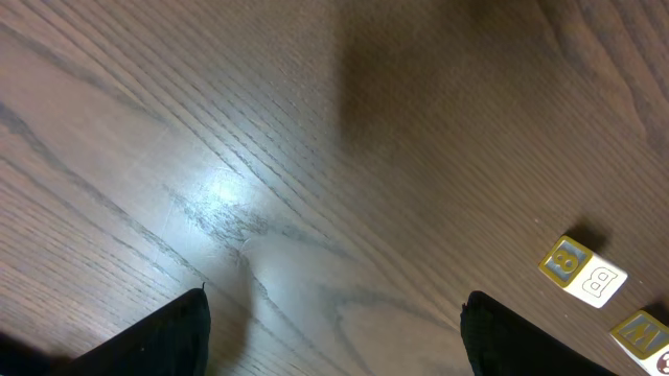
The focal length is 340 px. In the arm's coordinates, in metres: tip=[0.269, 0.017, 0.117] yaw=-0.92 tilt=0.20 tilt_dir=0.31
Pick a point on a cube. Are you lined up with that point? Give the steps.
Cube: at (589, 277)
Spot straight below the gripper: (322, 189)
Gap right in the picture: about 0.165 m
Gap up in the picture: about -0.049 m
Picture right, in the arm's axes = (cos(yaw), sin(yaw)) = (cos(-0.92), sin(-0.92)) = (0.606, -0.796)
Picture up, in the arm's axes = (-sin(yaw), cos(yaw)) = (0.796, 0.606)
Move = gap right * picture right + gap up * picture up = 0.165 * (0.606, -0.796) + (-0.049) * (0.796, 0.606) = (0.061, -0.161) m
New position = tip + move = (0.269, 0.017) + (0.061, -0.161) = (0.330, -0.144) m
Length of the move = sqrt(0.061^2 + (-0.161)^2) = 0.172 m
Lined up (within 0.02 m)? 0.172 >= 0.02, so no
